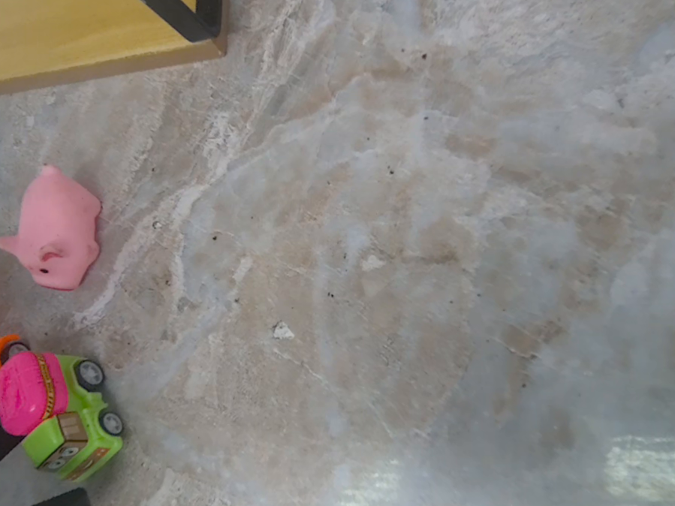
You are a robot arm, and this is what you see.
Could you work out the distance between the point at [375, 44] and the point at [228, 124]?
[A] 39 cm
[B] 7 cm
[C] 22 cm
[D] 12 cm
[B] 7 cm
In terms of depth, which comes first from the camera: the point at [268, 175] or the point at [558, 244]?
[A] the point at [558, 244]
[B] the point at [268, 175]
[A] the point at [558, 244]
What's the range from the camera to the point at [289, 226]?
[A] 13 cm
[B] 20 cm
[B] 20 cm
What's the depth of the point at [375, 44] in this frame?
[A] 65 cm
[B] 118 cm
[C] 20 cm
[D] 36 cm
[C] 20 cm
